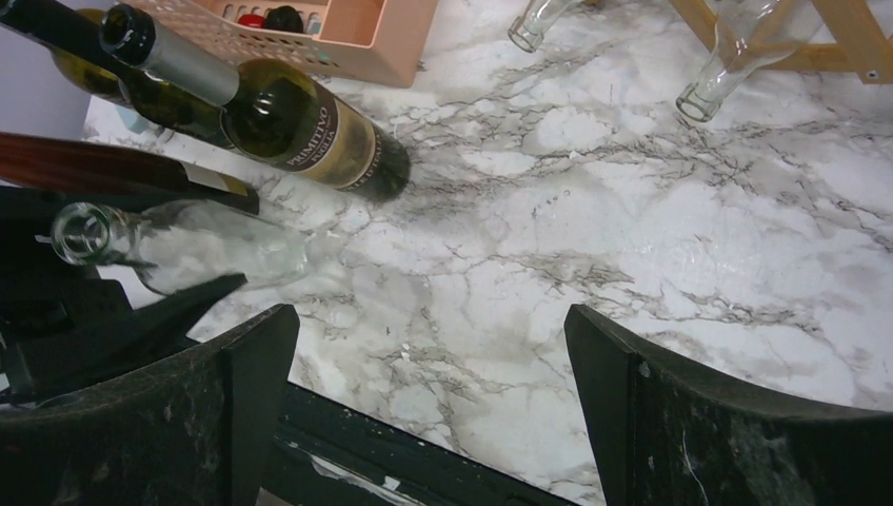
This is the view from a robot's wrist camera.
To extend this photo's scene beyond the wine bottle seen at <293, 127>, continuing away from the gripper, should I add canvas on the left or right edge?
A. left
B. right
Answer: A
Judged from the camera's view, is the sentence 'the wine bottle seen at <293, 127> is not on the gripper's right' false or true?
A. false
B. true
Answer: B
